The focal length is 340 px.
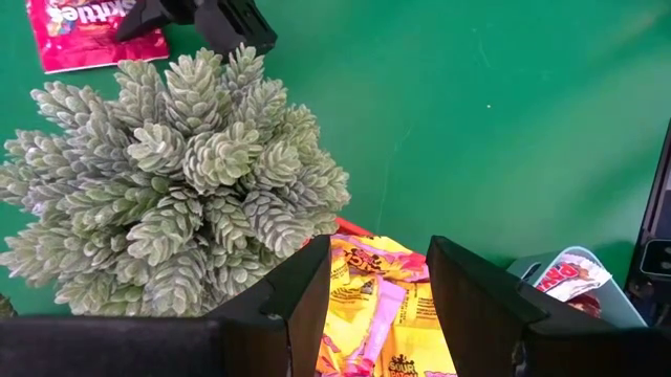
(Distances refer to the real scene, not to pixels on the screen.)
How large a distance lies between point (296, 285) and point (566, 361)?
0.047 meters

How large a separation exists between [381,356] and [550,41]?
0.405 m

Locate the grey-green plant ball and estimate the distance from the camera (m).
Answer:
(179, 179), 0.139 m

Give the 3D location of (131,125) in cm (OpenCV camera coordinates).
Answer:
(-8.6, -2.8, 13.9)

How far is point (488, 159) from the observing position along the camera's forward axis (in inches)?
13.48

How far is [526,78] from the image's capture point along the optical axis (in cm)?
37.8

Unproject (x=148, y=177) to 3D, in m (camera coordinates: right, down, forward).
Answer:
(-0.074, -0.006, 0.131)

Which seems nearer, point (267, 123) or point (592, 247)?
point (267, 123)

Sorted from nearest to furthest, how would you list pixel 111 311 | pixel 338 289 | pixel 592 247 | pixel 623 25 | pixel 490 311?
pixel 490 311 → pixel 111 311 → pixel 338 289 → pixel 592 247 → pixel 623 25

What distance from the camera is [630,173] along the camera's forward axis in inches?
15.85

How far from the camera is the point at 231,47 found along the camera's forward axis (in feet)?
0.663

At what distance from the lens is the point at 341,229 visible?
22.1 centimetres

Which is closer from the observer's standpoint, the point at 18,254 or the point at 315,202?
the point at 18,254

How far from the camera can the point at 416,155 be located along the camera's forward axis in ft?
1.044

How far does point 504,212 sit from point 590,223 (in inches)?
4.60

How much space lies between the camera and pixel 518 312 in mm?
58

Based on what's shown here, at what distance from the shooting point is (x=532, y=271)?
0.936ft

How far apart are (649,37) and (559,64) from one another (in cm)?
18.5
